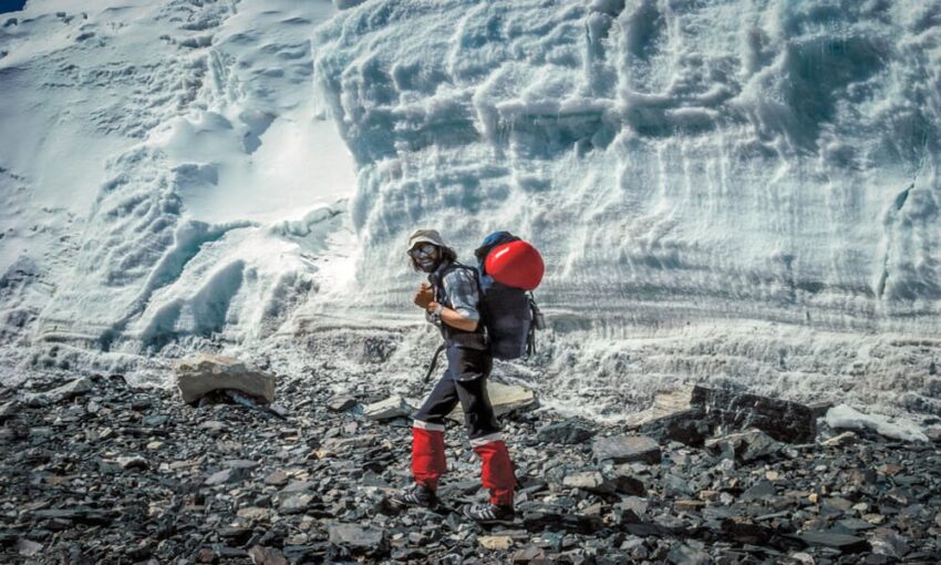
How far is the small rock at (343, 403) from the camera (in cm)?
771.5
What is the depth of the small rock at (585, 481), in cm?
539.1
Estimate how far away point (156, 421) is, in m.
7.45
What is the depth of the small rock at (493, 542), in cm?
463.7
